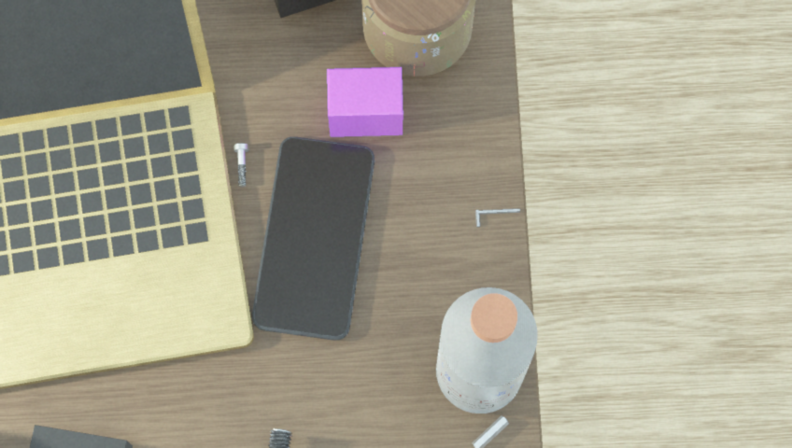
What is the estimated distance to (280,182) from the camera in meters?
1.332

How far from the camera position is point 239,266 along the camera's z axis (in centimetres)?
131.0

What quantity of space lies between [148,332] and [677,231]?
1.134m

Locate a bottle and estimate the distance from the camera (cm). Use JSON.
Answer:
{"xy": [485, 349], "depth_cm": 113.8}

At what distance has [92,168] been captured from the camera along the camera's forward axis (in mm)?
1329

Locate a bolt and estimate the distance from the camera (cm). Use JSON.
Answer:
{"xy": [241, 152], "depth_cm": 133.7}

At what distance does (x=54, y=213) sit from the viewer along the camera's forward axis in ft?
4.333

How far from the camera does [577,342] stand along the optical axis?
7.353 ft

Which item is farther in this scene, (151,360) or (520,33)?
(520,33)

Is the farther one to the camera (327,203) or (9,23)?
(327,203)

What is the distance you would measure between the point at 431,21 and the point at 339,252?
19.0 centimetres

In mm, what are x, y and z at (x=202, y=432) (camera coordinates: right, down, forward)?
(-145, 156, 1288)

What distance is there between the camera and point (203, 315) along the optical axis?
130.0cm

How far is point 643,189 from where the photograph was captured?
7.533 ft

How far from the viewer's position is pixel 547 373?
7.316 feet

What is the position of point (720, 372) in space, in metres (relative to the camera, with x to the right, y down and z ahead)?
(0.419, 0.192, 2.231)

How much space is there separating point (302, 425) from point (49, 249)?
23.4 cm

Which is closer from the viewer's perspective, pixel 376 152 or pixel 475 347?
pixel 475 347

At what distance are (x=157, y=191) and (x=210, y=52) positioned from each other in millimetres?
125
